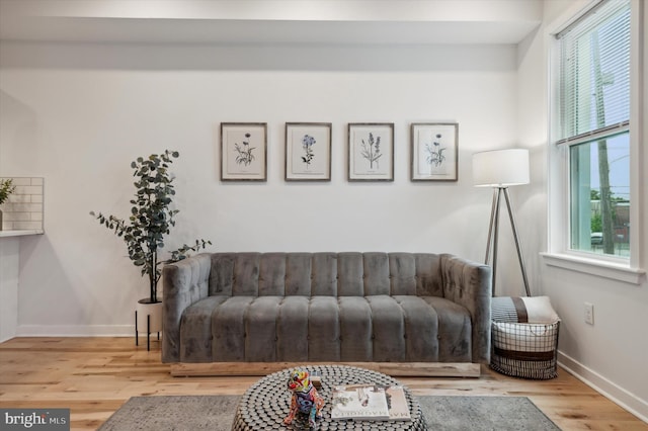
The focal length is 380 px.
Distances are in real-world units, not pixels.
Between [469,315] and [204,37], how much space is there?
312 cm

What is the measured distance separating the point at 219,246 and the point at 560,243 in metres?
2.82

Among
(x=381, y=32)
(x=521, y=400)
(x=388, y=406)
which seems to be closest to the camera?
(x=388, y=406)

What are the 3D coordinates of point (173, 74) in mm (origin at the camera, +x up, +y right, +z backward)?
(1282, -1365, -3406)

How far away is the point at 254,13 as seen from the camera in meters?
3.02

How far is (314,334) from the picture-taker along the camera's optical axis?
2467 mm

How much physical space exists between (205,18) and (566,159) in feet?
10.00

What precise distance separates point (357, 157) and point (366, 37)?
3.42 feet

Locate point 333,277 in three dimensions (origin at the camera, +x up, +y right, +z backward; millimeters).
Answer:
(-508, 78, -3059)

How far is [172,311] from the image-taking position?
8.09ft

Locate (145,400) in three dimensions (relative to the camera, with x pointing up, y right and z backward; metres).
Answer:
(-1.09, -1.05, -2.21)

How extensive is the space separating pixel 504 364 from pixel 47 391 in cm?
296

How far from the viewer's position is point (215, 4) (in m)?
3.02

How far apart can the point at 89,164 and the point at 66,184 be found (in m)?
0.27

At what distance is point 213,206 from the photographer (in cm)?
342

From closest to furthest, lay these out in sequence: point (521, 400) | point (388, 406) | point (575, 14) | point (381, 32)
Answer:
point (388, 406)
point (521, 400)
point (575, 14)
point (381, 32)

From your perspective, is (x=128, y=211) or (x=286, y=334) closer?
(x=286, y=334)

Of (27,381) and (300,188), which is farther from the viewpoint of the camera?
(300,188)

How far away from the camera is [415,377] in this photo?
2512 millimetres

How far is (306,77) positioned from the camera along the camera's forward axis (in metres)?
3.42

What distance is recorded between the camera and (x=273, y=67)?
3418 millimetres

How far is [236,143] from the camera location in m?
3.40

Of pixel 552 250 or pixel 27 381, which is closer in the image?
pixel 27 381
